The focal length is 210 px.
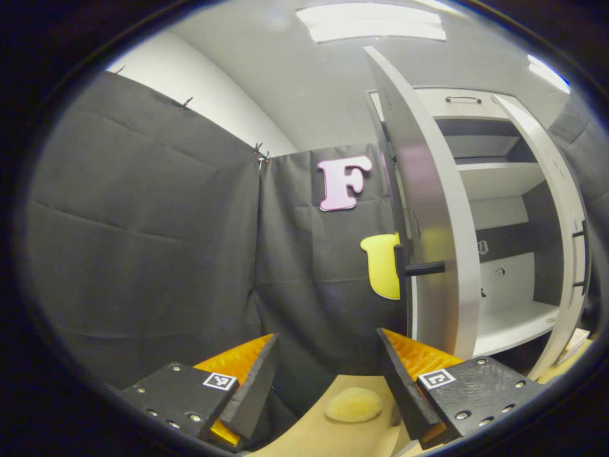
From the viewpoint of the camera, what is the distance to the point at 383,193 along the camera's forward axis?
3.070 ft

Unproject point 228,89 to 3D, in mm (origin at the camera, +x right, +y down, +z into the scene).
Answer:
(-858, -1655, 1562)

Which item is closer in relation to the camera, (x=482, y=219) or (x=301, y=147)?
(x=482, y=219)

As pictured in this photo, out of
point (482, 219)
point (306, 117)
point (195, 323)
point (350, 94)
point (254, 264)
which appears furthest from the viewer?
point (306, 117)

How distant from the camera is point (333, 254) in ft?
2.981

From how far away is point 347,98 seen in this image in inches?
74.34

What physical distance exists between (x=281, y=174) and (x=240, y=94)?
158.9cm

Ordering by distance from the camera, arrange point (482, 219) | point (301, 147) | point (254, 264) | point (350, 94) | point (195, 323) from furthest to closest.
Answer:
point (301, 147) > point (350, 94) > point (254, 264) > point (195, 323) > point (482, 219)

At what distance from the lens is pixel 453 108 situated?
33.9cm

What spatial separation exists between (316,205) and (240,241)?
0.439 m

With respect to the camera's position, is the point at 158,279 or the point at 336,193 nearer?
the point at 158,279

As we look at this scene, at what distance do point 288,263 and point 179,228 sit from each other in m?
0.531

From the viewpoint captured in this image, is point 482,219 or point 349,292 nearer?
point 482,219

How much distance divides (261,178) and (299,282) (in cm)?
75.8

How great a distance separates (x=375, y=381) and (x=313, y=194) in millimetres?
1129

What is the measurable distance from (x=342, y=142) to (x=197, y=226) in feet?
9.155

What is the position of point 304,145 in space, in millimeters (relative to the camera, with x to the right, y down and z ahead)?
(-21, -1505, 3012)

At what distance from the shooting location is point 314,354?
793 mm

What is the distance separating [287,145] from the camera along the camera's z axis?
2677 millimetres

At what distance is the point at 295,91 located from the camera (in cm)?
183.5

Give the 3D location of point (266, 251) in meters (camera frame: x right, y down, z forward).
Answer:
(-0.194, 0.130, 1.018)

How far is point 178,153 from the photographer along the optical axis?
701 millimetres

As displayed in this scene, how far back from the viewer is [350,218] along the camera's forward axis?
0.946m
